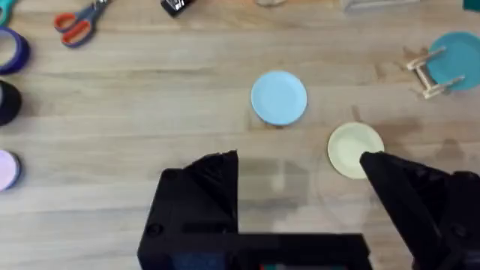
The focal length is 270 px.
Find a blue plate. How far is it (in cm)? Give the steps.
Pixel: (455, 63)
Endpoints: (453, 32), (453, 90)
Apparent size = 90 - 32 = 58 px
True size ~ 11.4 cm
Depth = focal length * true size / apparent size = 270 * 11.4 / 58 = 53.1 cm
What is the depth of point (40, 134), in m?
0.530
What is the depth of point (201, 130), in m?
0.547
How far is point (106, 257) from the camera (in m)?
0.504
